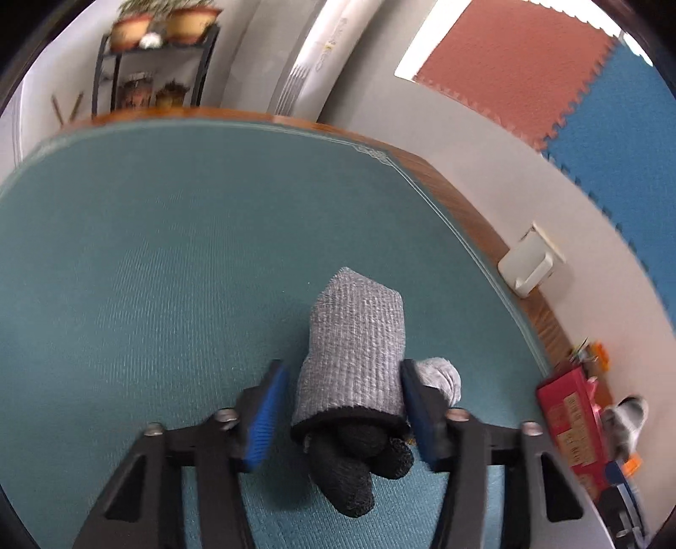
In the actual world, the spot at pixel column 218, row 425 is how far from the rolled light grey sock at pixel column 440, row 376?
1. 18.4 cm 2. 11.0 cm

2

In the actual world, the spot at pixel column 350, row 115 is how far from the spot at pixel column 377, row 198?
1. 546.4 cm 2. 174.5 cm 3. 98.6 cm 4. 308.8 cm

3

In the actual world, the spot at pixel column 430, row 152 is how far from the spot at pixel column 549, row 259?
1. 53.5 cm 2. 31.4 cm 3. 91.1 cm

1

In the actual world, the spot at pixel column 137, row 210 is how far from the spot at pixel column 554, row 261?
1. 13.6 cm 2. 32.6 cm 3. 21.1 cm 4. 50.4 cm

4

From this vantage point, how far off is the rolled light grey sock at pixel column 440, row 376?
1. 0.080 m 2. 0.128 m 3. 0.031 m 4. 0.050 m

2

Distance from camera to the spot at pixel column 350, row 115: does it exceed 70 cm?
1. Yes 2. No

1

